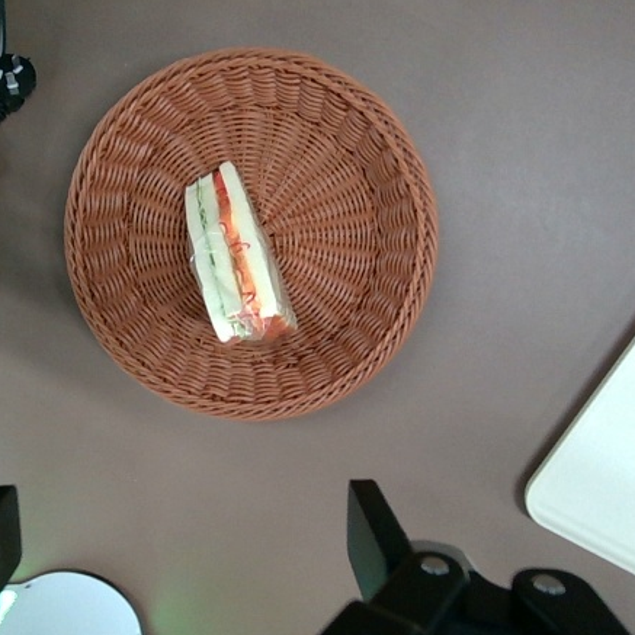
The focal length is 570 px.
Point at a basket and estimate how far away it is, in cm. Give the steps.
Pixel: (363, 188)
Edge pixels: (64, 234), (436, 234)
Size in pixels = 436 - 64 = 372 px
Physical size ≈ 29.0 cm
Distance = focal length * physical size / size in pixels = 570 * 29.0 / 372 = 44.4 cm
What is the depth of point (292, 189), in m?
0.46
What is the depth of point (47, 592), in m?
0.56
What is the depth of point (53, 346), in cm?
53.3
